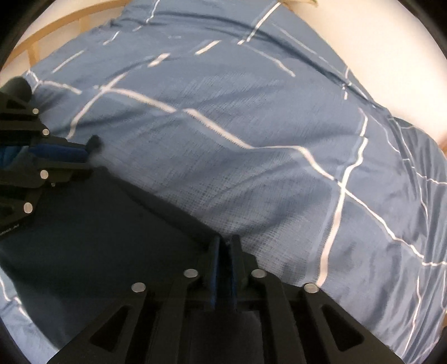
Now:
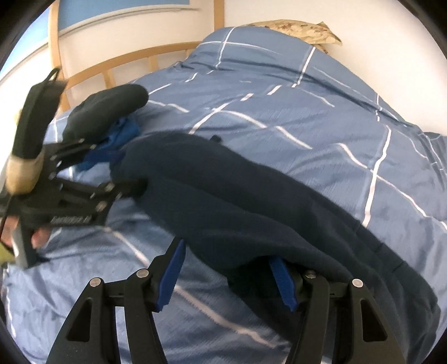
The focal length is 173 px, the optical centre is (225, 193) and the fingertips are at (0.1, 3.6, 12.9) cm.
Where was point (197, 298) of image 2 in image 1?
out of view
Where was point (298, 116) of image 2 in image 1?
[232, 87]
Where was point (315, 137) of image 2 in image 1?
[257, 125]
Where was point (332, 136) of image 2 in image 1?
[287, 123]
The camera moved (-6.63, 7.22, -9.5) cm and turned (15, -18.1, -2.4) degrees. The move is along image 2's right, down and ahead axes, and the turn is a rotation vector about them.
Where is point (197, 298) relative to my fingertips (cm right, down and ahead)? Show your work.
Same point in image 1: out of view, so can't triangulate
Depth ≈ 12.6 cm
Right of the camera ≈ -2.4 cm
Down from the camera ≈ 9.0 cm
From the fingertips = (right, down, depth) − fingertips = (-2.4, 9.0, 12.6) − (0.1, 3.6, 12.9) = (-2.5, 5.4, -0.3) cm
Between the fingers? no
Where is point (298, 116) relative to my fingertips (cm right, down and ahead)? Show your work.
Same point in image 1: (232, 87)
Lens distortion: too large to triangulate
Depth ≈ 27.5 cm
Right of the camera ≈ 13.4 cm
Down from the camera ≈ -14.1 cm
From the fingertips = (right, down, depth) − fingertips = (13.4, -14.1, 27.5) − (0.1, 3.6, 12.9) = (13.3, -17.7, 14.6) cm
Between the fingers? no
